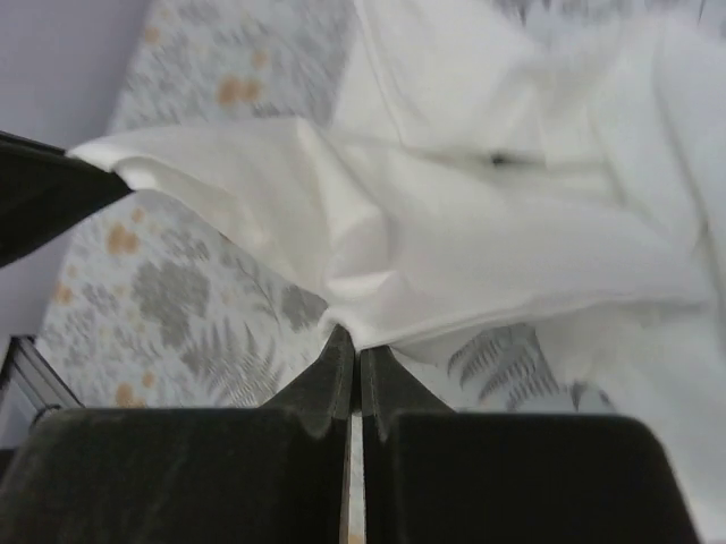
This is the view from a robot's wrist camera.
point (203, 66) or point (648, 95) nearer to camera Point (648, 95).
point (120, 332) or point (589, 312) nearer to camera Point (589, 312).
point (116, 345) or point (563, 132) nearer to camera Point (563, 132).
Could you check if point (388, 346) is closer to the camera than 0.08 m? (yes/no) No.
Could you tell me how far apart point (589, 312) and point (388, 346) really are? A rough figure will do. 0.23 m.
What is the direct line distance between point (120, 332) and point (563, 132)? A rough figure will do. 0.56 m.
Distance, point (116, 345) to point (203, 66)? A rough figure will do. 0.38 m.
